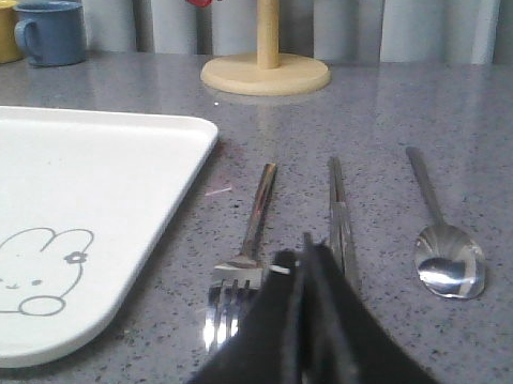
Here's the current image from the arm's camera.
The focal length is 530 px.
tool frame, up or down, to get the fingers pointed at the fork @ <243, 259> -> Down
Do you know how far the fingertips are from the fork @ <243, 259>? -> About 6.4 inches
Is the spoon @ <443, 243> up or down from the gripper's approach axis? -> Down
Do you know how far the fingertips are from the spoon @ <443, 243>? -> About 8.0 inches
